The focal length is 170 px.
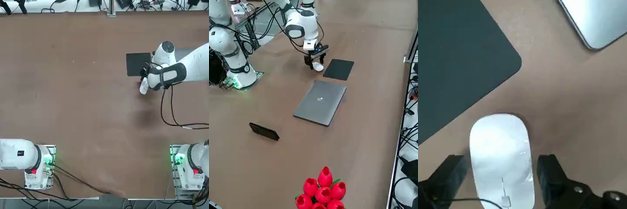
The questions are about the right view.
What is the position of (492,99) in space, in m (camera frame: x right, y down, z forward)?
(-0.031, -0.005, 0.169)

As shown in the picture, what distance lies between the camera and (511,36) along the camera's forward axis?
0.16 meters

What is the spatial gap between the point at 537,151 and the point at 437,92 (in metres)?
0.12

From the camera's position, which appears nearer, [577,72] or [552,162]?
[552,162]

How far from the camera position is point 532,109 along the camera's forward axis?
0.17 metres

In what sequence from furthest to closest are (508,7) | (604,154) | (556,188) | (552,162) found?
(604,154) → (508,7) → (552,162) → (556,188)

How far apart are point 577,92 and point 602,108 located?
1.15 inches

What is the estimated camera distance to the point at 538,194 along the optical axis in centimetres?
18.5

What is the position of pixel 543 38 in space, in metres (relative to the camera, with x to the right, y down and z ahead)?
(0.019, -0.061, 0.157)

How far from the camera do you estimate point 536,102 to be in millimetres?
167

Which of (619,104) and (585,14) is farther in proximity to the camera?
(619,104)

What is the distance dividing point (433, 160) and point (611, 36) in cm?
21.6

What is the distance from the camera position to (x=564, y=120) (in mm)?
169

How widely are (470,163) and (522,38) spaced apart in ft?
0.46

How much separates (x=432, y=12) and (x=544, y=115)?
146mm

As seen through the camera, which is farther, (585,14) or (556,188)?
(585,14)

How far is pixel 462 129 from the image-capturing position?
0.576ft

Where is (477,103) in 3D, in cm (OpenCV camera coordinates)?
(-4.6, -0.1, 17.0)

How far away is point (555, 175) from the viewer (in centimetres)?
10.8

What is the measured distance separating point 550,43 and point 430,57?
0.12m

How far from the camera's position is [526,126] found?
0.565 feet

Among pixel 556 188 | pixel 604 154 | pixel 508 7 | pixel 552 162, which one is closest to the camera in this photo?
pixel 556 188

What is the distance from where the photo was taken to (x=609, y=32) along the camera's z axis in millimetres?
145
